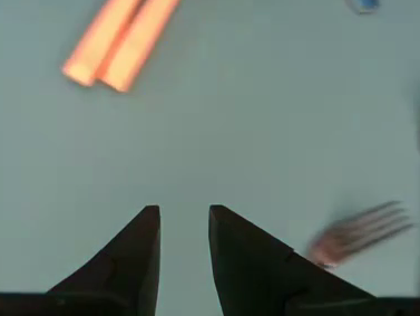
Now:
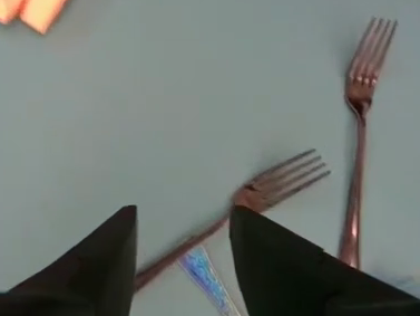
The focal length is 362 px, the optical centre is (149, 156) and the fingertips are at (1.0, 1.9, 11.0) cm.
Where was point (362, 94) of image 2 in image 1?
out of view
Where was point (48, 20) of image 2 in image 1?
[128, 79]
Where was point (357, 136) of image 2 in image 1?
out of view
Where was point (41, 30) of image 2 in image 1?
[121, 91]
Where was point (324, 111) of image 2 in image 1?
[400, 157]
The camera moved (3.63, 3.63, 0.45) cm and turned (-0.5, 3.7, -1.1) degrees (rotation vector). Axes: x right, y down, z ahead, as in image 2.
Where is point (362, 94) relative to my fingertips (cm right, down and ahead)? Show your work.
Match in image 1: out of view, so can't triangulate
Depth ≈ 27.5 cm
Right of the camera ≈ 16.4 cm
Down from the camera ≈ -4.8 cm
From the fingertips = (right, down, depth) − fingertips = (16.4, -4.8, 27.5) − (1.0, 1.9, 11.0) = (15.4, -6.7, 16.5) cm
Would closing now pinch that exact spot? no
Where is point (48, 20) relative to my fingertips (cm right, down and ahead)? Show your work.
Match in image 1: (128, 79)
Lens distortion: small
With the camera's turn undone = (128, 79) rotated by (0.5, -3.7, 1.1) degrees = (106, 75)
Parallax in x = 106 − 48 = 58 px
Pixels from centre = 106 − 149 = -43 px
Depth = (focal length × move right − pixels from centre × move ahead) / parallax = (362 × 3.63 − (-43) × 0.45) / 58 = (1314.06 − (-19.35)) / 58 = 1333.41 / 58 = 23.0 cm
Right of the camera = (x − centre x) × depth / focal length = (48 − 149) × 23.0 / 362 = -6.4 cm
Down from the camera = (y − centre y) × depth / focal length = (20 − 156) × 23.0 / 362 = -8.6 cm
From the fingertips = (right, down, depth) − fingertips = (-6.4, -8.6, 23.0) − (1.0, 1.9, 11.0) = (-7.4, -10.5, 12.0) cm
Would closing now pinch that exact spot? no
